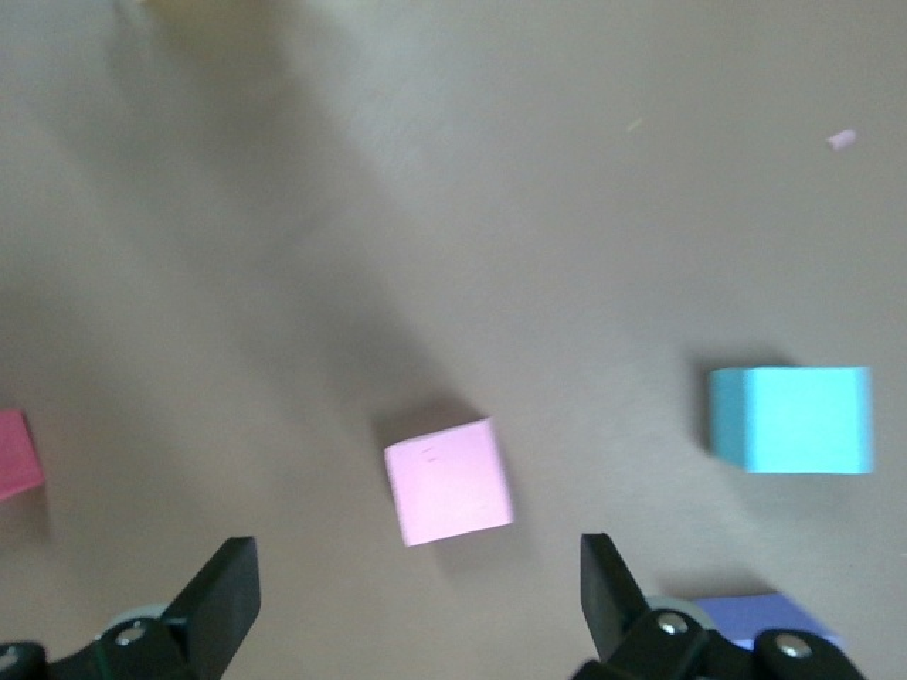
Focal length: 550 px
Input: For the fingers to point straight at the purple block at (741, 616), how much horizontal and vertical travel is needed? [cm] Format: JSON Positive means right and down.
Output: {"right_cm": 18.2, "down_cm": 12.2}
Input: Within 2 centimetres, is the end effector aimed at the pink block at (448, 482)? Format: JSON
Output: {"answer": false}
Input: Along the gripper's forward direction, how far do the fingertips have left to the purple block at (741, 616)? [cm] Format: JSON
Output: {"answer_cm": 14.5}
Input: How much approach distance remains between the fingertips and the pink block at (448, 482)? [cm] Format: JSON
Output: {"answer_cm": 15.4}
